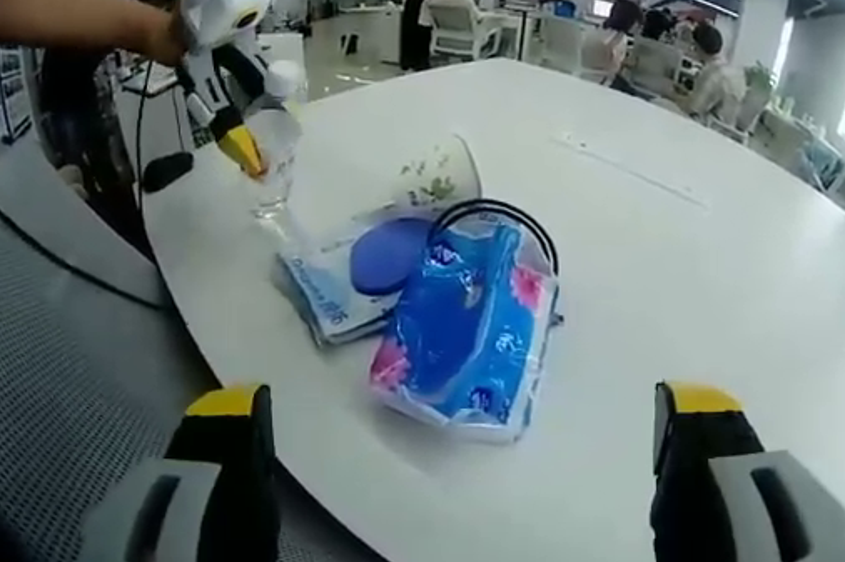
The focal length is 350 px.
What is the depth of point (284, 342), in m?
0.241
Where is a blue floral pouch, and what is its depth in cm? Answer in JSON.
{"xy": [460, 357], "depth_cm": 20.0}
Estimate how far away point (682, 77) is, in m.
2.214
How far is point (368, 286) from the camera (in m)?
0.282
